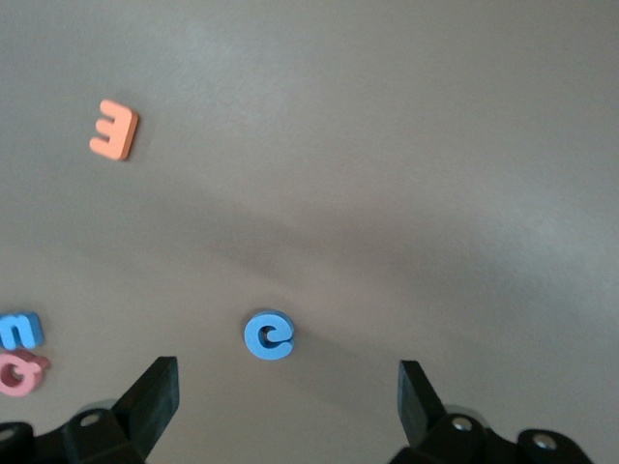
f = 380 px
Query: Reading the image from its top edge downward, does the orange letter near (119, 130) come after the small blue letter near (269, 331)?
Result: no
Query: From the camera's perspective, is 'to the right of the orange letter near (119, 130)' a wrong description of where the small blue letter near (269, 331) is?
Result: no
Query: If someone who confuses left with right were asked to point at the object on the right here, which would they point at, the small blue letter near (269, 331) or the orange letter near (119, 130)?
Result: the orange letter
